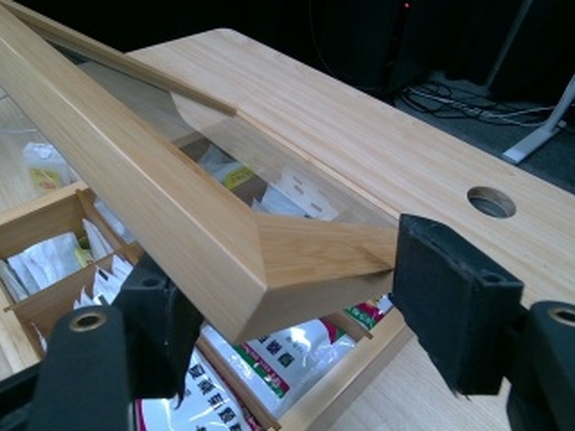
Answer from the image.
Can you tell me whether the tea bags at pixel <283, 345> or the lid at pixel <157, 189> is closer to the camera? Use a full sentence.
The tea bags at pixel <283, 345> and the lid at pixel <157, 189> differ in depth, and the closer of them is the lid.
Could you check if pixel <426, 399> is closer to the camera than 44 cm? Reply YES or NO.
YES
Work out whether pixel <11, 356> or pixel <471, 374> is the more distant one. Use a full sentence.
From the camera's viewpoint, the farther of pixel <11, 356> and pixel <471, 374> is pixel <11, 356>.
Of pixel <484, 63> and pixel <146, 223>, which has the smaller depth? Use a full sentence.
Looking at pixel <484, 63> and pixel <146, 223>, what sits nearer the lens is pixel <146, 223>.
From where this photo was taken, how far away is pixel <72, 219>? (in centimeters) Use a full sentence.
Pixel <72, 219> appears at a camera distance of 27.6 cm.
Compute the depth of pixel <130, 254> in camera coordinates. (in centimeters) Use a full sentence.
In this image, the depth of pixel <130, 254> is roughly 23.5 cm.
